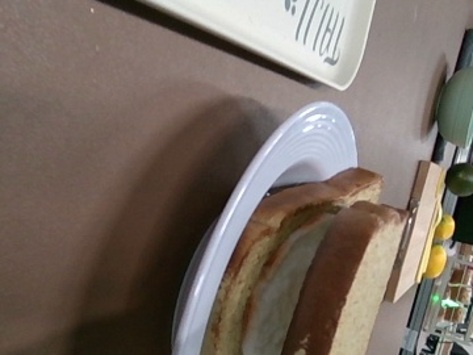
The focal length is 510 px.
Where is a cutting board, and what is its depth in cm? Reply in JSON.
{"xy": [427, 189], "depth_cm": 86.1}
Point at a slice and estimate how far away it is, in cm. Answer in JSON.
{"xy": [346, 282], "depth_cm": 20.0}
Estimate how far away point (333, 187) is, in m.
0.27
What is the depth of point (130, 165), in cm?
18.2
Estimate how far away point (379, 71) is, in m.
0.45
